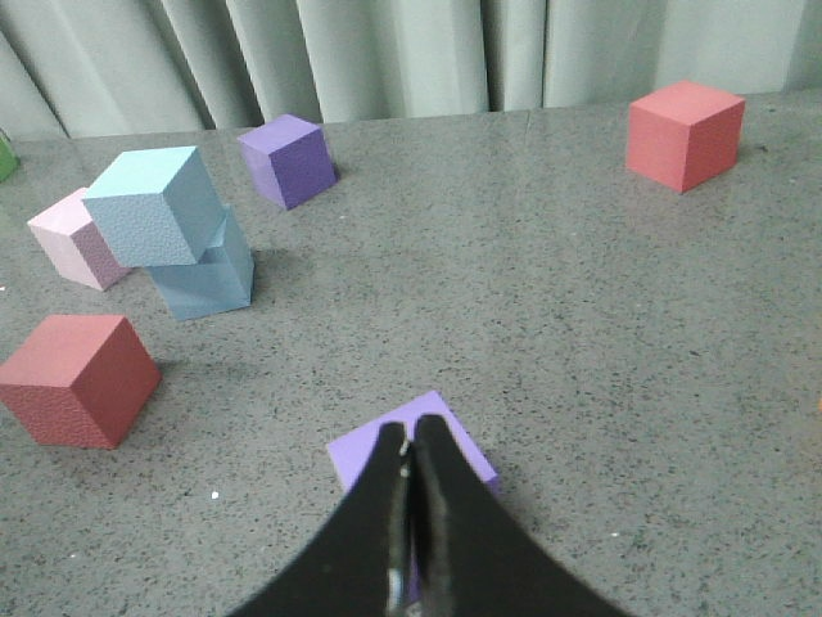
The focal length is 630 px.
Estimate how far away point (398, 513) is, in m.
0.082
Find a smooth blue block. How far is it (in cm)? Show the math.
Pixel: (156, 208)
Endpoints: (90, 213), (220, 203)
Apparent span = √((220 − 90)² + (213 − 203)²) = 130 px
Physical span ≈ 8.7 cm
Distance from the camera = focal length × physical span ÷ apparent span = 630 × 8.7 ÷ 130 = 42.2 cm
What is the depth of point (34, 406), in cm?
39.0
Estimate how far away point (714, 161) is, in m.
0.516
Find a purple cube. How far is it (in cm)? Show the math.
Pixel: (287, 154)
Endpoints: (270, 122), (308, 198)
Apparent span = √((308 − 270)² + (198 − 122)²) = 85 px
Physical span ≈ 7.9 cm
Distance from the camera = focal length × physical span ÷ apparent span = 630 × 7.9 ÷ 85 = 58.6 cm
